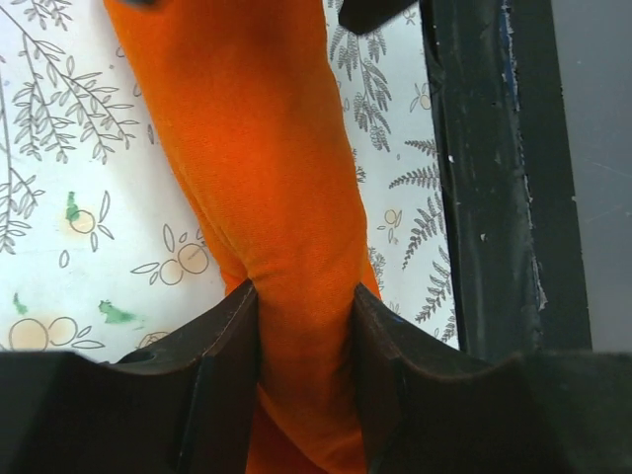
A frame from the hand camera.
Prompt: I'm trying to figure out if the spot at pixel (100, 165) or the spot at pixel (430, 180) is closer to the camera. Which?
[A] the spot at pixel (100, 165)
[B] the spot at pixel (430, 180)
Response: [A] the spot at pixel (100, 165)

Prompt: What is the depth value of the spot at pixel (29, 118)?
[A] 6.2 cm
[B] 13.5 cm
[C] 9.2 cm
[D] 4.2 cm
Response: [B] 13.5 cm

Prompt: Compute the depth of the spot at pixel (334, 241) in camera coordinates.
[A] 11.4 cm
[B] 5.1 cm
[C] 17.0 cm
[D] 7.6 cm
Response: [A] 11.4 cm

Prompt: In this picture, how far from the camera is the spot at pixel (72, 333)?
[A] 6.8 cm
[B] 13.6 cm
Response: [B] 13.6 cm

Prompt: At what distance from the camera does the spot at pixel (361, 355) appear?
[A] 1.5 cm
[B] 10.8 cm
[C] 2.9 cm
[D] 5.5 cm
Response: [B] 10.8 cm

